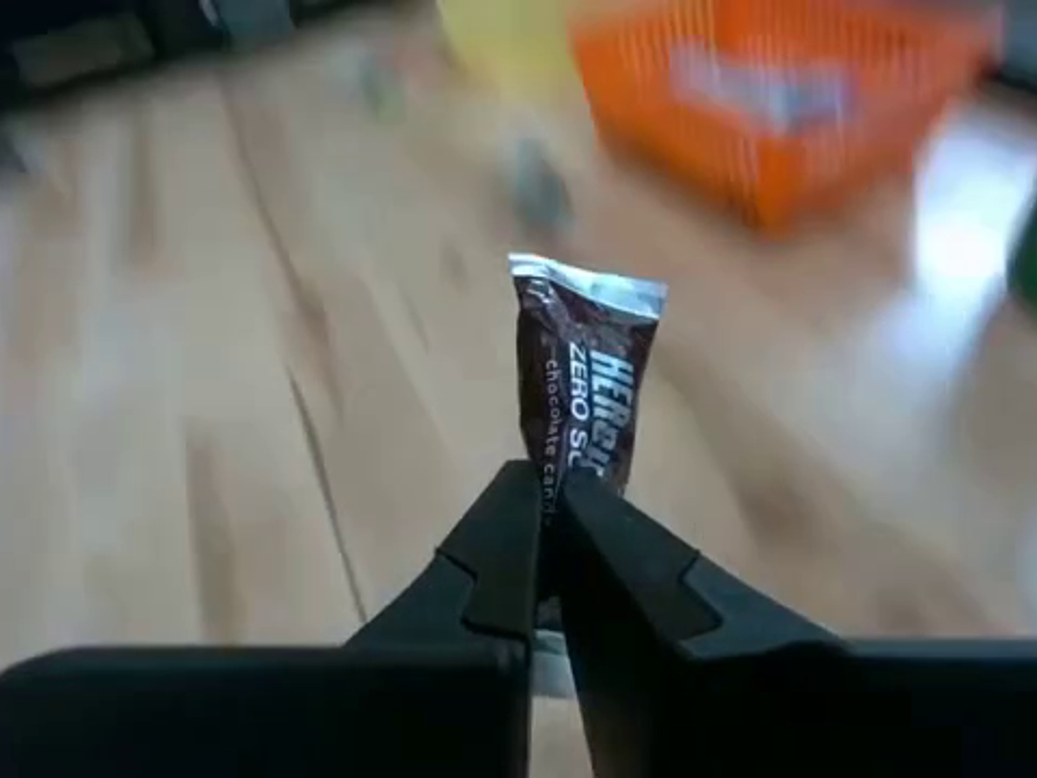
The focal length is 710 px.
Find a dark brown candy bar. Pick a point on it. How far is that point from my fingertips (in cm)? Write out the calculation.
Where the fingertips would meet: at (563, 507), depth ≈ 10.9 cm
Dark brown candy bar: at (590, 312), depth ≈ 11.7 cm
Ahead = object depth - fingertip depth = 11.7 - 10.9 = 0.8 cm
Right of the fingertips ≈ 0.5 cm
Down from the fingertips ≈ -3.1 cm
Straight-line distance = √(ahead² + right² + down²) = √(0.8² + 0.5² + (-3.1)²) = 3.2 cm
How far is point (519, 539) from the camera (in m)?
0.080
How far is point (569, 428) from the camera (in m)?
0.108
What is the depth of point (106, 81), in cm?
55.0
